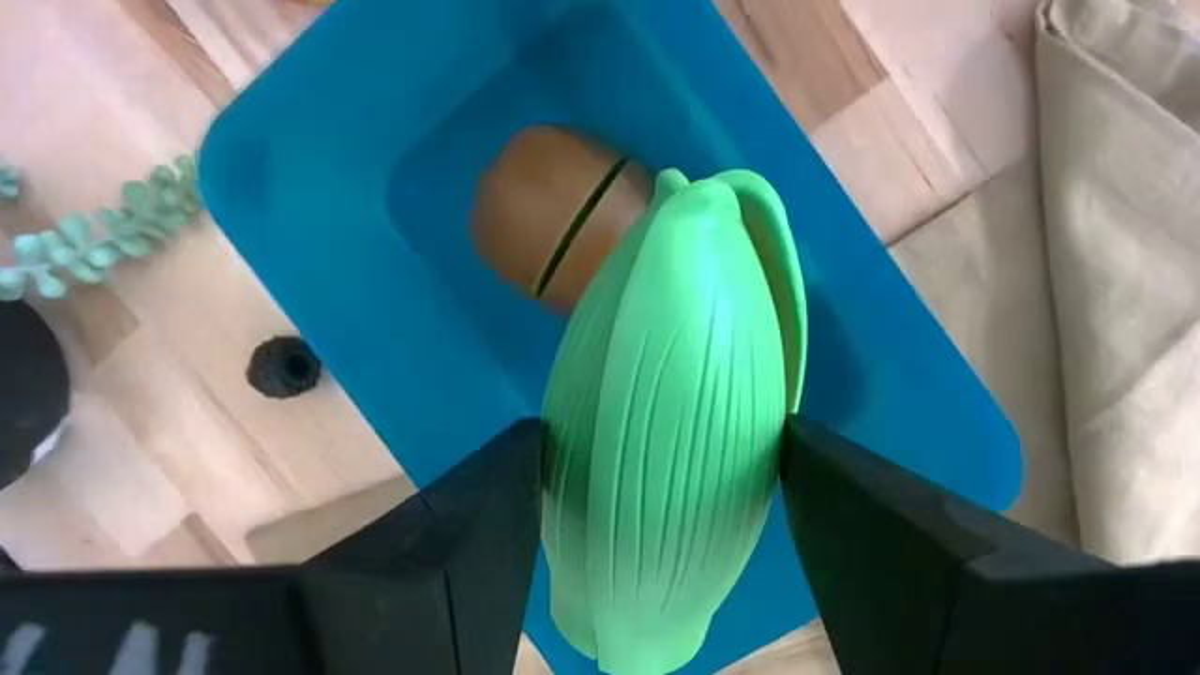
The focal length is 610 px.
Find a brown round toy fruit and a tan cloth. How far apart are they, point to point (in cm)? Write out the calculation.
Brown round toy fruit: pixel (565, 190), depth ≈ 15.5 cm
Tan cloth: pixel (1056, 274), depth ≈ 18.0 cm
Gap across the image ≈ 14.6 cm
Depth gap = 18.0 - 15.5 = 2.5 cm
Total distance = sqrt(gap across the image^2 + depth gap^2) = sqrt(14.6^2 + 2.5^2) = 14.8 cm
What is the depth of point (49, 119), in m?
0.226
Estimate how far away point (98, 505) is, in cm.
25.9
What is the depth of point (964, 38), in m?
0.180
